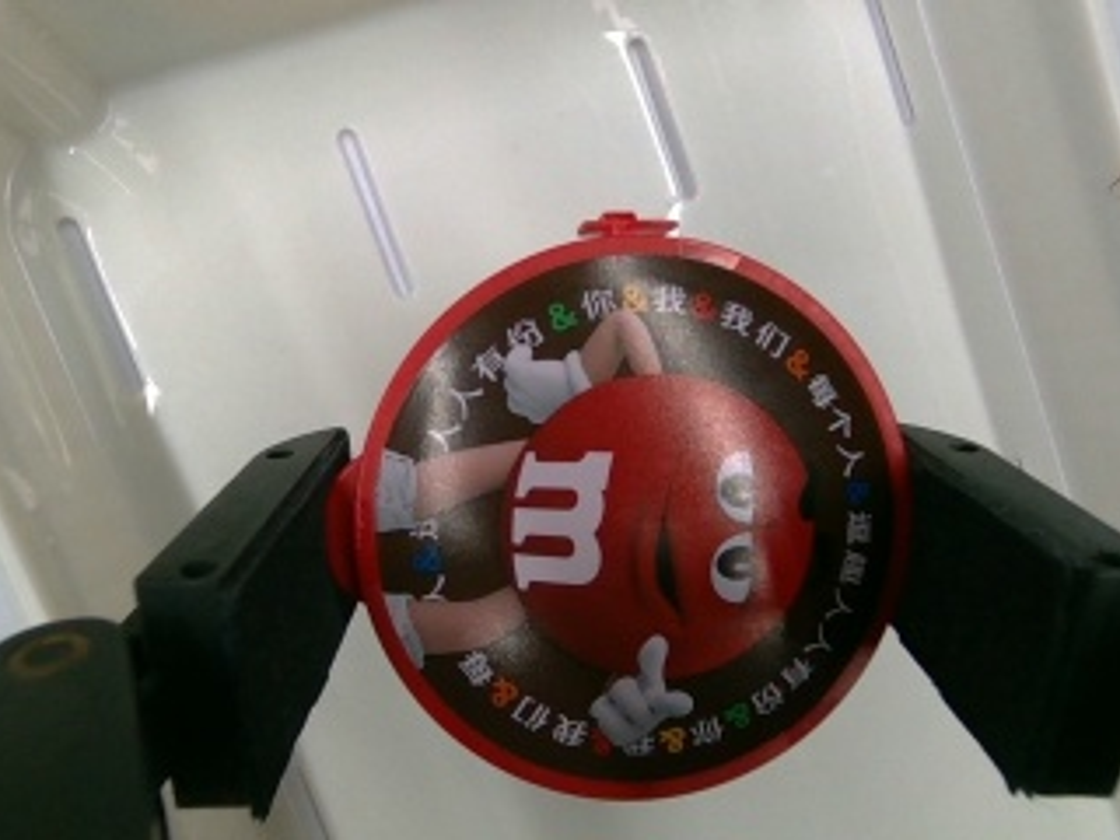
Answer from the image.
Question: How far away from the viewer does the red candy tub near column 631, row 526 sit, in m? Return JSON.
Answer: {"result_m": 0.075}

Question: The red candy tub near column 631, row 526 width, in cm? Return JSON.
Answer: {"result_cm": 5.7}

